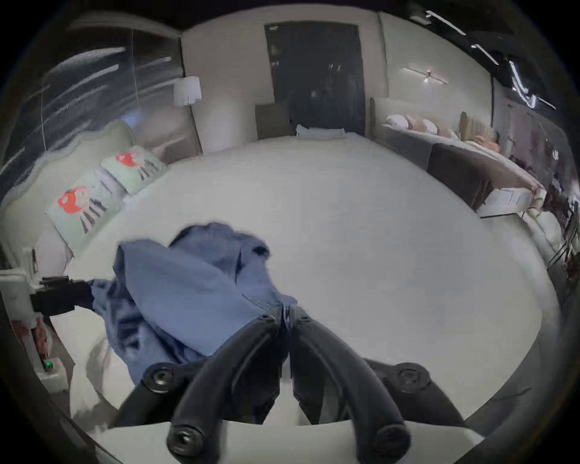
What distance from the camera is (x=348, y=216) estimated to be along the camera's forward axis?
1.054 ft

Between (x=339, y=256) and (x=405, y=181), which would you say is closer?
(x=339, y=256)

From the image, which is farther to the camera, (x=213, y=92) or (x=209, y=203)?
(x=213, y=92)

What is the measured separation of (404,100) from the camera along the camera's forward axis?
187.7 cm

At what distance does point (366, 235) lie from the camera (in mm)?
274

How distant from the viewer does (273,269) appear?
243 millimetres

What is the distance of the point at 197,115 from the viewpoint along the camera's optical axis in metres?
2.12

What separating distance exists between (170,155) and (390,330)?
2.54 metres

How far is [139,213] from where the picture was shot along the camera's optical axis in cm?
50.2

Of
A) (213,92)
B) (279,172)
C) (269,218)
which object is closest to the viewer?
(269,218)

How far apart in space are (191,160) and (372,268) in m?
1.36

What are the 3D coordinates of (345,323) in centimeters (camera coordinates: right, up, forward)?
(6.3, -10.3, 17.2)

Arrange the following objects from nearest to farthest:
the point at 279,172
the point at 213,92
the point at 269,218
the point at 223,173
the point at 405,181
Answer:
1. the point at 269,218
2. the point at 405,181
3. the point at 279,172
4. the point at 223,173
5. the point at 213,92

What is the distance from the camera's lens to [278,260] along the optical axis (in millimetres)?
255

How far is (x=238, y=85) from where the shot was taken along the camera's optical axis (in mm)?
1897

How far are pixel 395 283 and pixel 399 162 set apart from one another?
0.58 m

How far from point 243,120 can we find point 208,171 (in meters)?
2.17

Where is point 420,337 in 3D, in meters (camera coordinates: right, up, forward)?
(0.151, -0.121, 0.136)

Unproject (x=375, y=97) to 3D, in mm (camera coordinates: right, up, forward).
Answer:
(1383, 2198, 1975)

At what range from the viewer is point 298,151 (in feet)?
2.47

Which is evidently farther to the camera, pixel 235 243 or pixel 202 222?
pixel 202 222

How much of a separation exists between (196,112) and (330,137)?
8.296ft

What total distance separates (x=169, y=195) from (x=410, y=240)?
0.77m
